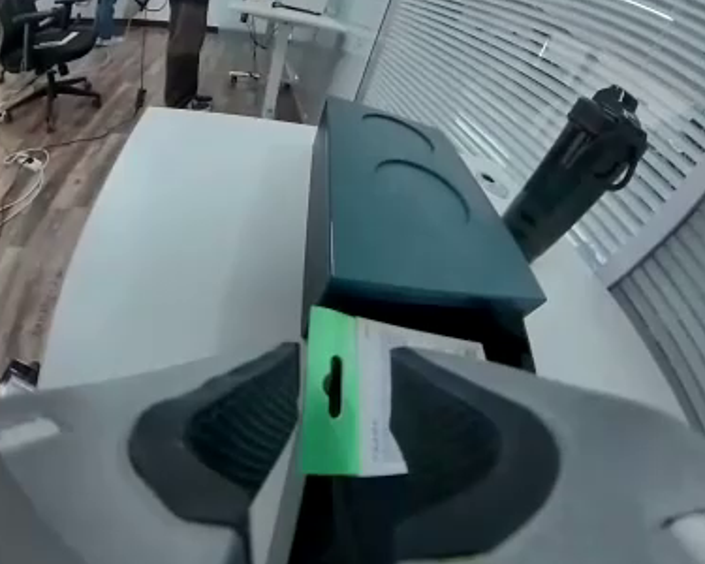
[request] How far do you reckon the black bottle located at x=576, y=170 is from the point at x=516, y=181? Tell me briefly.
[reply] The distance is about 27.9 cm.
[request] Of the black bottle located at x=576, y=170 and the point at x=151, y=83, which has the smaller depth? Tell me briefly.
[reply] That's the black bottle located at x=576, y=170.
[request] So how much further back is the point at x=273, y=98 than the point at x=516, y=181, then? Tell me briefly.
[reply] It's 95.3 cm farther away.
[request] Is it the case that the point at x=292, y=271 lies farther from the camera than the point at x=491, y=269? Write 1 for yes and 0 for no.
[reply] 1
